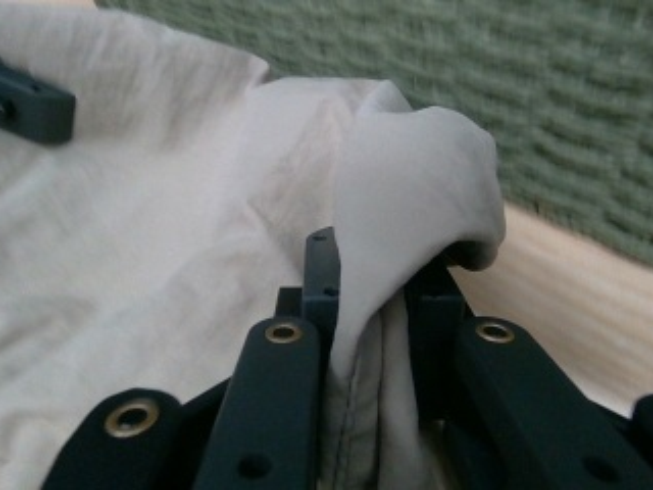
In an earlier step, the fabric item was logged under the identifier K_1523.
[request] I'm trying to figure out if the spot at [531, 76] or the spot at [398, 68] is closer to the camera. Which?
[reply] The closer one is the spot at [531, 76].
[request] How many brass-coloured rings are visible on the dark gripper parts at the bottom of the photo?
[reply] Three brass-coloured rings are visible.
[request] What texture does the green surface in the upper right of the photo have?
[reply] The green surface has a coarse, ridged texture that appears woven.
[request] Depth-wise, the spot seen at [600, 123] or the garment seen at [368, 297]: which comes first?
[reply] That would be the garment.
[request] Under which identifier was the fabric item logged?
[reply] The fabric item was logged under the identifier K_1523.
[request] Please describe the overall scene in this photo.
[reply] A dark gripper is holding a bunched fold of pale fabric between its jaws. Part of another dark device is visible over the fabric at the left edge. A green textured surface and a light wood-toned surface lie in the background.
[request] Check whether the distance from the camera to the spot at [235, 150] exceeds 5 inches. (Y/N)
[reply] Y
